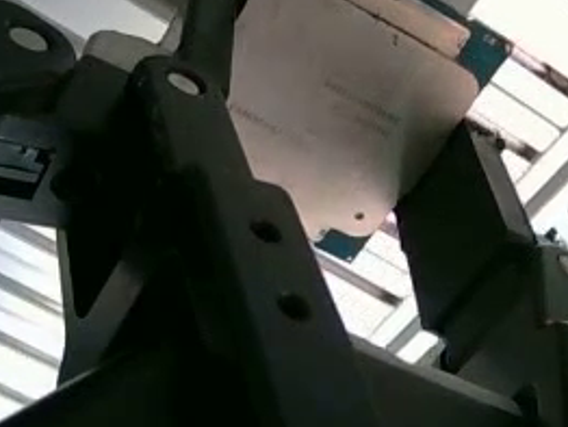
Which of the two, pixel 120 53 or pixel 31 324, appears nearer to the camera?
pixel 120 53

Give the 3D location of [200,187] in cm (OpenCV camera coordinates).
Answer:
(-0.9, -0.3, 9.1)

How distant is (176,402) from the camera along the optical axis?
0.253ft

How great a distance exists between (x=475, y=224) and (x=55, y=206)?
6.6 centimetres

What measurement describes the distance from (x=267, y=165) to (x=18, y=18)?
0.191ft

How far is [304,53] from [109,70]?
38mm

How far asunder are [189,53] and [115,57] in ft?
0.037

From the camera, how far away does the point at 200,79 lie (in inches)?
4.55

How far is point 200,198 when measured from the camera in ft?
0.293

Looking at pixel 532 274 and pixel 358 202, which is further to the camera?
pixel 358 202

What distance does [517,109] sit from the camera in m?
0.437

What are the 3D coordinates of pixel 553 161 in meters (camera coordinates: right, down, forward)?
(0.142, -0.028, 0.453)

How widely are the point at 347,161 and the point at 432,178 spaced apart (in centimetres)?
1.5

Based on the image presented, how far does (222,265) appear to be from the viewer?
0.269 feet

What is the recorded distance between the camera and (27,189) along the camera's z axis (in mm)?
107

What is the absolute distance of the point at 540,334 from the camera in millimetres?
107

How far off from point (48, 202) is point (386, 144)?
66mm

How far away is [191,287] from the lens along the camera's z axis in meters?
0.085

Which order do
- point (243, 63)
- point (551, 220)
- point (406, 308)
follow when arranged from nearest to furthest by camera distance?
point (243, 63) < point (551, 220) < point (406, 308)

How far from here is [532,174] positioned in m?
0.458

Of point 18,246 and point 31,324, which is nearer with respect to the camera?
point 18,246

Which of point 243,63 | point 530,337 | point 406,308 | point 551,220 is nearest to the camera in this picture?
point 530,337

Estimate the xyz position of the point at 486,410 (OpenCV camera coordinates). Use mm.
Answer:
(21, 21, 93)
